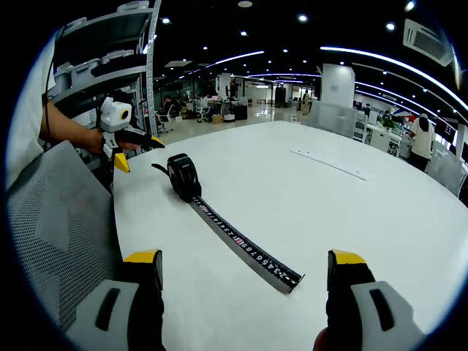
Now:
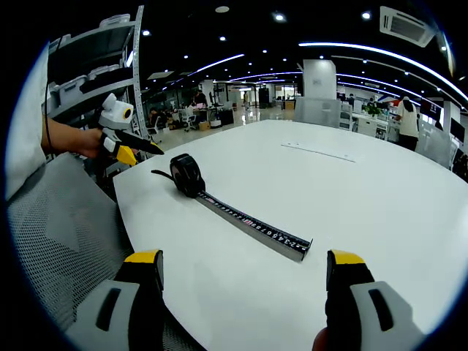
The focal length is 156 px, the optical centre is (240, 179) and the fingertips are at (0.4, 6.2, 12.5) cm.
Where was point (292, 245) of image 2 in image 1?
[281, 276]
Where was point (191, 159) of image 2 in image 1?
[189, 160]
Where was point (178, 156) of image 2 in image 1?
[176, 156]
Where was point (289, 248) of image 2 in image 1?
[277, 280]
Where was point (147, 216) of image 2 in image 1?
[138, 217]
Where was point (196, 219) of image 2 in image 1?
[187, 226]
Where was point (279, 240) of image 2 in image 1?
[269, 268]
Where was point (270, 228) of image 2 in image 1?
[261, 252]
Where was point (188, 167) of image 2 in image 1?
[183, 170]
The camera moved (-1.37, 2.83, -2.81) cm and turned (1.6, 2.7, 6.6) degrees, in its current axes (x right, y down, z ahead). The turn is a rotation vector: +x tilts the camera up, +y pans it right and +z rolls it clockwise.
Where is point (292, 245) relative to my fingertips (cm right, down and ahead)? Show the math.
Same point in image 1: (281, 276)
Lens distortion: too large to triangulate
Depth by eye ≈ 18.5 cm
Right of the camera ≈ 6.9 cm
Down from the camera ≈ 8.8 cm
From the fingertips = (right, down, depth) - fingertips = (6.9, 8.8, 18.5) - (0.4, 6.2, 12.5) = (6.5, 2.6, 6.0) cm
Between the fingers? no
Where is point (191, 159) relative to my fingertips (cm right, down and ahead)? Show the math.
Same point in image 1: (189, 160)
Lens distortion: small
Without the rotation = (189, 160) rotated by (-1.6, -2.7, -6.6) degrees = (179, 171)
Parallax in x = 179 - 191 = -12 px
Pixels from centre = 179 - 240 = -61 px
Depth = (focal length · move right - pixels from centre · move ahead) / parallax = (156 · (-1.37) - (-61) · (-2.81)) / (-12) = (-213.72 - 171.41) / (-12) = -385.13 / (-12) = 32.1 cm
Right of the camera ≈ -10.4 cm
Down from the camera ≈ -4.4 cm
From the fingertips = (right, down, depth) - fingertips = (-10.4, -4.4, 32.1) - (0.4, 6.2, 12.5) = (-10.8, -10.6, 19.6) cm
Between the fingers? no
